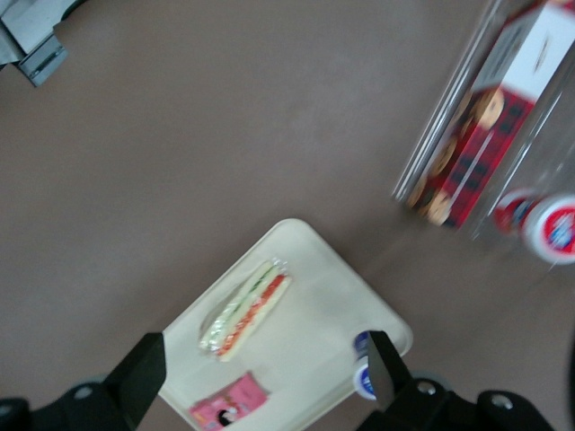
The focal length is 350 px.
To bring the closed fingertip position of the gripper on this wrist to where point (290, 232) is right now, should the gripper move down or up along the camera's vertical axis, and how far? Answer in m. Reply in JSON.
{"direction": "up", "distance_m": 0.030}

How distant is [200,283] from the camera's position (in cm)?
52.9

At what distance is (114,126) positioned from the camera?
499 mm

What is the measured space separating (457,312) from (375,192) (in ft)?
0.686

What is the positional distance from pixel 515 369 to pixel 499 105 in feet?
1.259

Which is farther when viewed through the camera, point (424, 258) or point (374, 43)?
point (424, 258)

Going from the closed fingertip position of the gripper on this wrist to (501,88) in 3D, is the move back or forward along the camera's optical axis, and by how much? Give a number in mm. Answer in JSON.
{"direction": "forward", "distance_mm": 172}

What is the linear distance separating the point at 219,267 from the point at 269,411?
0.251 m

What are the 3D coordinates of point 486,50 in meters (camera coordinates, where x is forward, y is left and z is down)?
(0.418, -0.238, -0.202)

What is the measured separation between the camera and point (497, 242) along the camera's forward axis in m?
0.461

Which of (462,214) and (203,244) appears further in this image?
(203,244)

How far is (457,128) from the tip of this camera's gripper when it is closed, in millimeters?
332

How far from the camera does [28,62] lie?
0.476m

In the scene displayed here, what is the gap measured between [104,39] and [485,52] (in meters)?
0.503

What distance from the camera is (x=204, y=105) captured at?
47.8 centimetres

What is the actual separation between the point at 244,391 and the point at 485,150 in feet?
1.556

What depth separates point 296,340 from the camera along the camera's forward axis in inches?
20.59

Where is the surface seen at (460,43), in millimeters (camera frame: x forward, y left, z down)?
(423, -208, -213)

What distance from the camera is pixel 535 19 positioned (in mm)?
315

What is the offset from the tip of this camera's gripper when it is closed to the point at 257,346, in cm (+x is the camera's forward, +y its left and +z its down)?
(37.8, 4.3, 14.8)

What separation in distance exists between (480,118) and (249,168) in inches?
11.34

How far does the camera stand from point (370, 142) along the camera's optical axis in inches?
18.07

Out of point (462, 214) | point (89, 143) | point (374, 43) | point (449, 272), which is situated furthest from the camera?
point (89, 143)

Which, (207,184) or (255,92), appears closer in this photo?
(255,92)

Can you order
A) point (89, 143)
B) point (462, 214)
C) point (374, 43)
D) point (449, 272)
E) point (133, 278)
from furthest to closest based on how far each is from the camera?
point (133, 278)
point (89, 143)
point (449, 272)
point (374, 43)
point (462, 214)

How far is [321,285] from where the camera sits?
502 millimetres

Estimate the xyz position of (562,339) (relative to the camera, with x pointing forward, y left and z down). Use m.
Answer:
(0.475, -0.376, 0.172)
